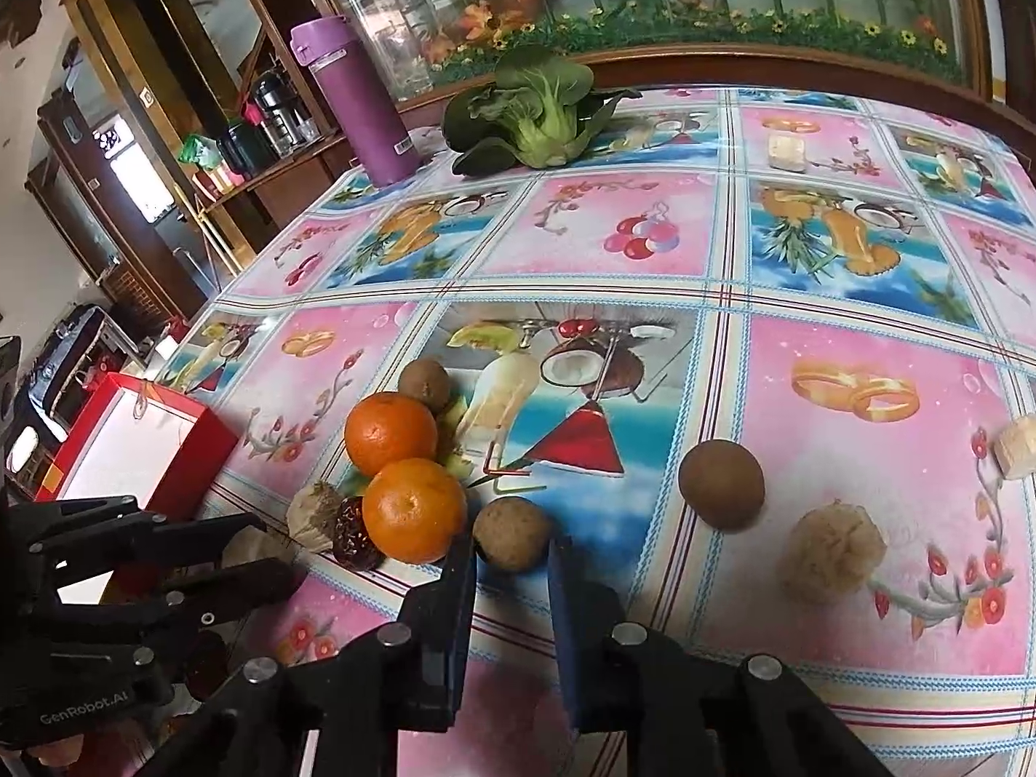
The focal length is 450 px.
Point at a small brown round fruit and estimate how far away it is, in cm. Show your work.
Pixel: (513, 534)
Endpoints: (500, 570), (522, 497)
Apparent size = √((522 - 500)² + (570 - 497)²) = 76 px
True size ≈ 2.1 cm
Depth = focal length × true size / apparent size = 450 × 2.1 / 76 = 12.4 cm
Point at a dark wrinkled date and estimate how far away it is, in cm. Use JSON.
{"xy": [354, 532], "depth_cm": 14.2}
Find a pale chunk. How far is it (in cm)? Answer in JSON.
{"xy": [314, 513], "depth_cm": 14.8}
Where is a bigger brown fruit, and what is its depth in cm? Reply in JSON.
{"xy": [722, 484], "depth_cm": 10.9}
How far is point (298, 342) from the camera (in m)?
0.265
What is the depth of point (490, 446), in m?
0.164
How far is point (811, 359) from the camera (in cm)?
13.9
